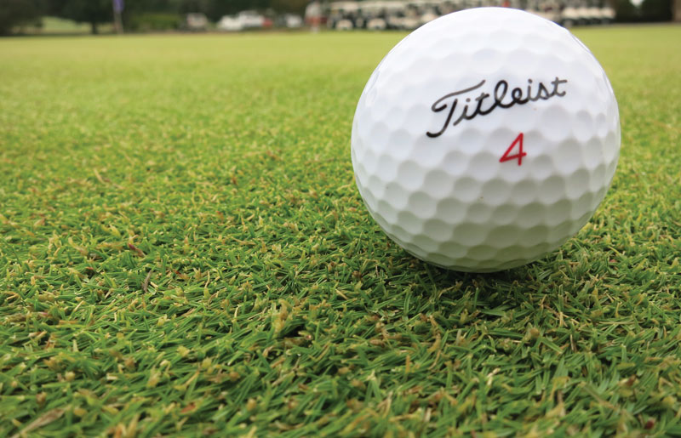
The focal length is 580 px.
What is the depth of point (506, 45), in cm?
9.1
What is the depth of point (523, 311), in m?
0.09
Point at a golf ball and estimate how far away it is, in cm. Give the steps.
Pixel: (484, 140)
Opposite edges: (374, 217), (594, 59)
Apparent span = √((594 − 374)² + (217 − 59)²) = 271 px
Real span ≈ 4.3 cm
Depth = focal length × real span ÷ apparent span = 580 × 4.3 ÷ 271 = 9.2 cm
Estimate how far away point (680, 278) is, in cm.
10.2
